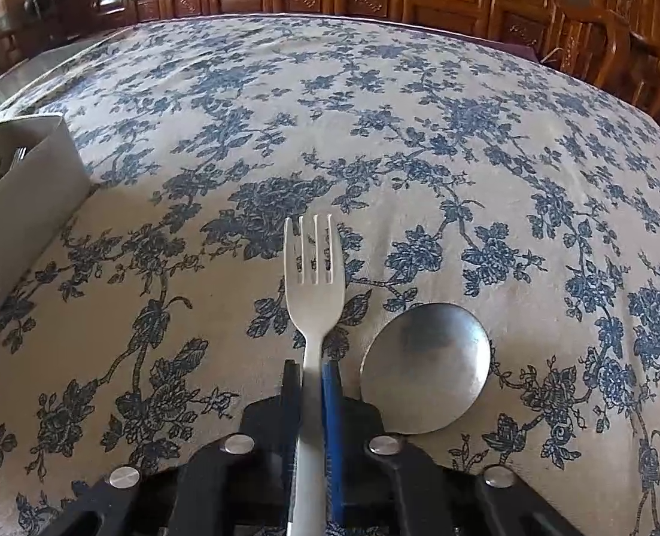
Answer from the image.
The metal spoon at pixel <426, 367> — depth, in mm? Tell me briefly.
Roughly 120 mm.
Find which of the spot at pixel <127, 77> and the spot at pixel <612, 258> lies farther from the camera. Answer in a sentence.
The spot at pixel <127, 77> is deeper.
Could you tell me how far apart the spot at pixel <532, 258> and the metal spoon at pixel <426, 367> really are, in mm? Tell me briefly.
Best guess: 96 mm.
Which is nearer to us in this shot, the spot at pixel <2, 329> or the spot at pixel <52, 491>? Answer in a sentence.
The spot at pixel <52, 491> is closest.
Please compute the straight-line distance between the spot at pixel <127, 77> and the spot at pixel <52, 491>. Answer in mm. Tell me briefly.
Straight line: 424 mm.
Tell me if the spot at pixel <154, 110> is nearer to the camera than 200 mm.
no
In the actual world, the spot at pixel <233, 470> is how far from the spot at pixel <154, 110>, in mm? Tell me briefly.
Looks like 303 mm.
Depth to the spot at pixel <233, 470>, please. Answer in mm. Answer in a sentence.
The camera is 68 mm from the spot at pixel <233, 470>.
